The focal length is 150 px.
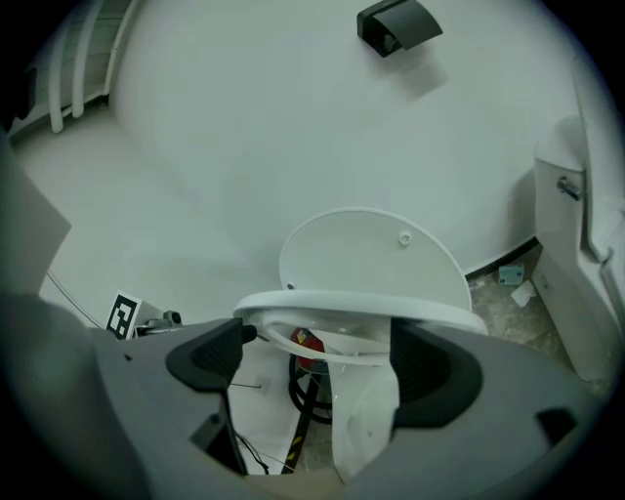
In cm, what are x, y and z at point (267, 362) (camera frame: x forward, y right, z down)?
(65.4, -24.0, 61.4)

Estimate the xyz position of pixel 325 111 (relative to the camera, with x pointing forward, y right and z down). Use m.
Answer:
(0.320, 0.039, -0.380)

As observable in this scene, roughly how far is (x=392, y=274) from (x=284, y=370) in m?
0.866

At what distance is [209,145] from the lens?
44.3cm

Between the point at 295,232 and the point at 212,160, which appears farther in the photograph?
the point at 212,160

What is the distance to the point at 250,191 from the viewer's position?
54.8cm

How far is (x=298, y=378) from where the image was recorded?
0.651 meters

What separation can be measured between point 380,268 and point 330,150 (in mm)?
370

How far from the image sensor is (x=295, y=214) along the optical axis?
566 mm

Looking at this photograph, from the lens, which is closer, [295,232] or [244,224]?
[295,232]

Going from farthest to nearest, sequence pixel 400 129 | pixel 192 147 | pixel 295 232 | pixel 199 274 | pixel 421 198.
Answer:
pixel 199 274 → pixel 192 147 → pixel 421 198 → pixel 400 129 → pixel 295 232

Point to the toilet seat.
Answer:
(361, 305)

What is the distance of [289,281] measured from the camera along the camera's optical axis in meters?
0.316

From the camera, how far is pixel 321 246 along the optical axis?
238 millimetres

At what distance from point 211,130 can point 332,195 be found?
20.94 inches

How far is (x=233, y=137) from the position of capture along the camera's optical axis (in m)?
0.412

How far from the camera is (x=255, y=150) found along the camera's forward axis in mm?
435

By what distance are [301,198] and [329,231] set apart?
0.343 meters
